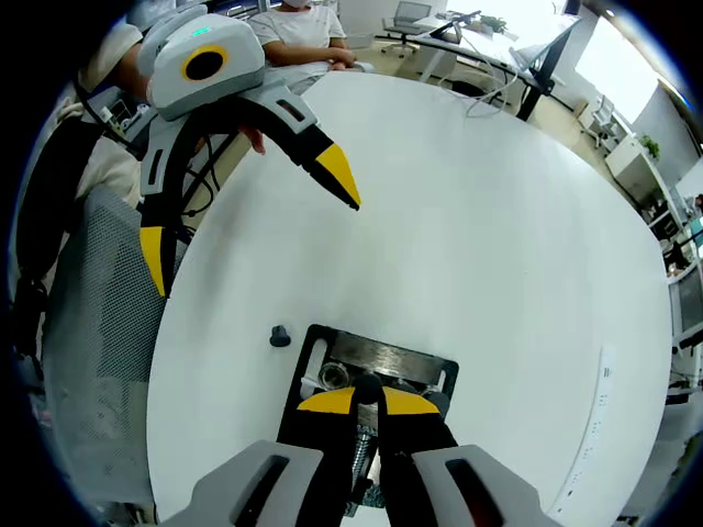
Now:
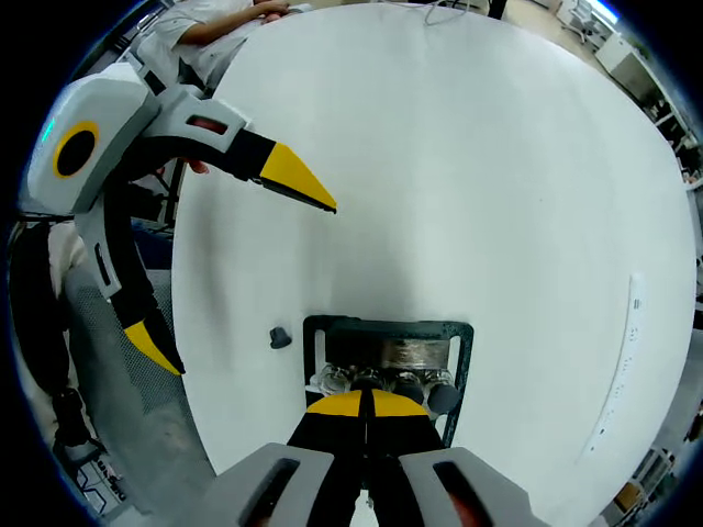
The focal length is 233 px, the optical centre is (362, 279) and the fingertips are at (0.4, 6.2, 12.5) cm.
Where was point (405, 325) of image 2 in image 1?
[401, 348]
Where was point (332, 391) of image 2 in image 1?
[328, 388]
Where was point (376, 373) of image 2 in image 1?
[376, 375]
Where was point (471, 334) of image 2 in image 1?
[456, 371]
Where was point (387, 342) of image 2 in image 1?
[387, 350]
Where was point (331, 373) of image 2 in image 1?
[331, 371]
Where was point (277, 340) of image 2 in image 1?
[278, 336]
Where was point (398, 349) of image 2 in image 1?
[396, 359]
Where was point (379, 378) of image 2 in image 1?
[380, 379]
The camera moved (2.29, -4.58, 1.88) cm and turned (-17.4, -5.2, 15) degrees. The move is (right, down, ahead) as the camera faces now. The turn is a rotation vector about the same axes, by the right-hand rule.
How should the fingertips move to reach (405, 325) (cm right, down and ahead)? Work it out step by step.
Match in image 1: (401, 348)
Lens distortion: small
With the camera's turn undone = (401, 348) rotated by (17.4, 5.2, -15) degrees = (429, 262)
Disparity in y = 262 - 325 = -63 px
Pixels from centre = 262 - 279 = -17 px
Depth = (focal length * move down - pixels from centre * move ahead) / disparity = (233 * (-4.58) - (-17) * 1.88) / (-63) = (-1067.14 - (-31.96)) / (-63) = -1035.18 / (-63) = 16.4 cm
Right of the camera ~ 3.2 cm
Down from the camera ~ 3.3 cm
Offset = (right, down, depth) - fingertips = (3.2, 3.3, 16.4) - (0.4, 6.2, 12.5) = (2.8, -2.9, 3.9) cm
Between the fingers? no
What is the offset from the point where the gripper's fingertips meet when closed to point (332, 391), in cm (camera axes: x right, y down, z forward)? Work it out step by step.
Match in image 1: (328, 388)
Lens distortion: small
With the camera's turn undone = (328, 388) rotated by (17.4, 5.2, -15) degrees = (369, 313)
Disparity in y = 313 - 391 = -78 px
Pixels from centre = 313 - 279 = 34 px
Depth = (focal length * move down - pixels from centre * move ahead) / disparity = (233 * (-4.58) - 34 * 1.88) / (-78) = (-1067.14 - 63.92) / (-78) = -1131.06 / (-78) = 14.5 cm
Right of the camera ~ -2.0 cm
Down from the camera ~ 7.6 cm
Offset = (right, down, depth) - fingertips = (-2.0, 7.6, 14.5) - (0.4, 6.2, 12.5) = (-2.4, 1.4, 2.0) cm
Between the fingers? no
